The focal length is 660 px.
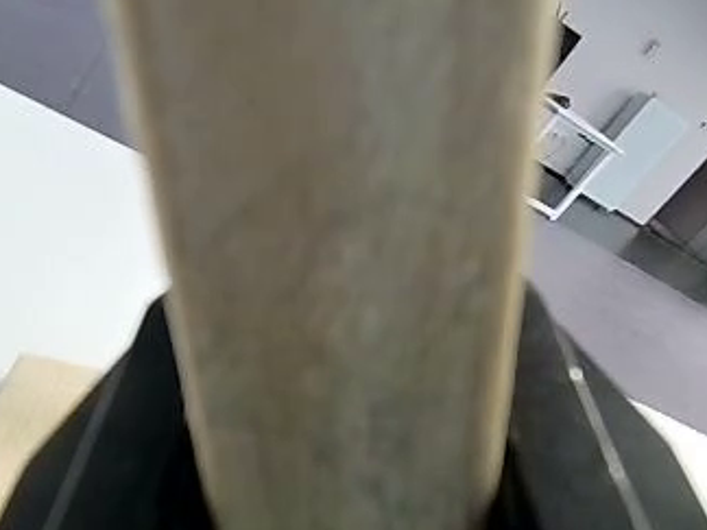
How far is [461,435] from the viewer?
0.185ft

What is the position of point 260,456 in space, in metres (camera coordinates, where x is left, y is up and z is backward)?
(0.008, -0.016, -0.056)

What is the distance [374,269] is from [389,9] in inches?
0.75

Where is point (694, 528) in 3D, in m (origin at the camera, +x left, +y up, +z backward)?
(-0.027, -0.021, -0.056)

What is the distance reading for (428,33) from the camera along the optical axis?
1.79 inches

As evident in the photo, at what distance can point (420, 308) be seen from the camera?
53 mm

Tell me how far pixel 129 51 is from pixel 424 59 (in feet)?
0.070

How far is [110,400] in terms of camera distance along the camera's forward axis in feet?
0.197

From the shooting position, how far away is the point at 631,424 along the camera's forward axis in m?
0.060

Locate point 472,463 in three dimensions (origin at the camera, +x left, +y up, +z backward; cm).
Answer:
(-1.0, -1.7, -5.7)

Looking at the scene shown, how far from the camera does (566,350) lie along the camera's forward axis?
0.217 ft

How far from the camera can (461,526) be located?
0.059m

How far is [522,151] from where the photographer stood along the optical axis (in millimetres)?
50

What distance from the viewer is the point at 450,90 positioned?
0.156 feet
